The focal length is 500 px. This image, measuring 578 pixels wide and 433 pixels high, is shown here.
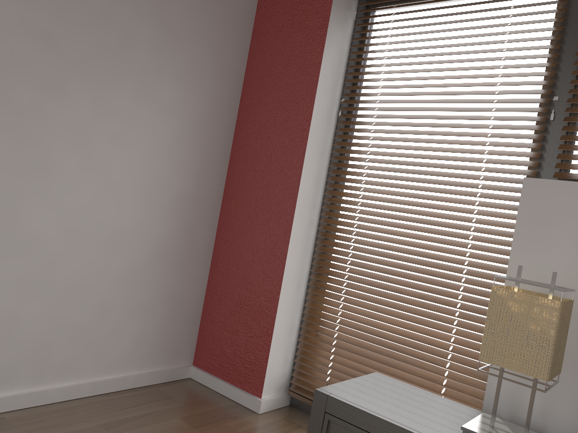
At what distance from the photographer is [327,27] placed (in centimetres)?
236

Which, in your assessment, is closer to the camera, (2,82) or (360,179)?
(2,82)

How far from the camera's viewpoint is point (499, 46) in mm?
2095

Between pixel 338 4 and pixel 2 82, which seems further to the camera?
pixel 338 4

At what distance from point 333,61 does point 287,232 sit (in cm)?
86

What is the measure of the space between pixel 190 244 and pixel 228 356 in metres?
0.60

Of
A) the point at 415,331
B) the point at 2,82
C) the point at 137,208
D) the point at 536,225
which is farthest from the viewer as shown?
the point at 137,208

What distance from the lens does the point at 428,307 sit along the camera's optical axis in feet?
6.86

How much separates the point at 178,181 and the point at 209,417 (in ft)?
3.59

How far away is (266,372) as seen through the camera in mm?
2362

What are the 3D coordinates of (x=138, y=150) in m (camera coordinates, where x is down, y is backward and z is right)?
(-0.29, -2.24, -0.67)

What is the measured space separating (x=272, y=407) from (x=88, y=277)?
105 centimetres

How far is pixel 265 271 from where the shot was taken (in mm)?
2432

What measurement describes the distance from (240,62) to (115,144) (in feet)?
2.80

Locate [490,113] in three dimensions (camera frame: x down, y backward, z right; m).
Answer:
(-0.43, -2.09, 0.84)

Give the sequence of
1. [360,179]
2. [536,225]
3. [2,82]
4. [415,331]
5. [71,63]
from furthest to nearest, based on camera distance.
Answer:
[360,179] > [415,331] > [71,63] > [2,82] > [536,225]

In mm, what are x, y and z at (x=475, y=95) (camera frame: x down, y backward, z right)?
(-500, -2059, 767)

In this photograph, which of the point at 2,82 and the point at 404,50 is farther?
the point at 404,50

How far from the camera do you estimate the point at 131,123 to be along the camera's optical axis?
7.19 ft

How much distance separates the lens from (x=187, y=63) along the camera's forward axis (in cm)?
238

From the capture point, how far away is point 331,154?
99.3 inches

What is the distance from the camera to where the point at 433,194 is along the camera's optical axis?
2201 millimetres

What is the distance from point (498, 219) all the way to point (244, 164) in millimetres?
1254
